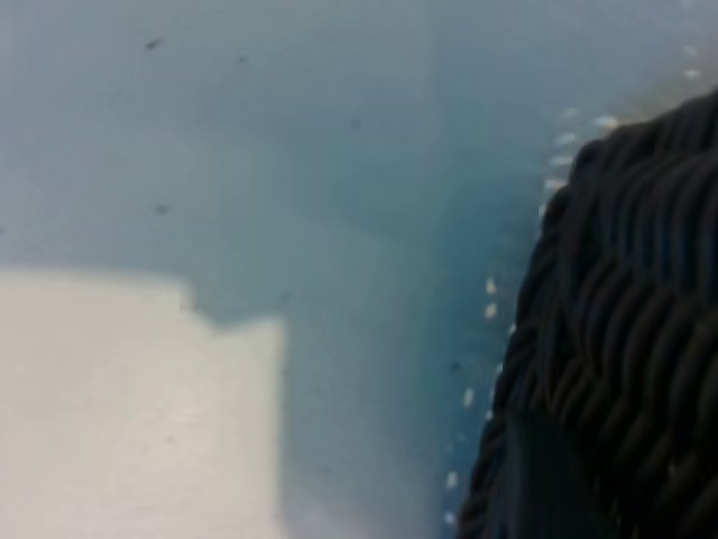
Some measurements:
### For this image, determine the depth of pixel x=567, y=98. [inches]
About 5.9 in.

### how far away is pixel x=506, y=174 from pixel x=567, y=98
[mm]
About 25 mm.

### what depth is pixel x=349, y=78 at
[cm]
About 12.8 cm.

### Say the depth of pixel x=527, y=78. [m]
About 0.144 m.

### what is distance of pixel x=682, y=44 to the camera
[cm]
About 15.9 cm.

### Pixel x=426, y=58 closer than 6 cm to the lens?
No.

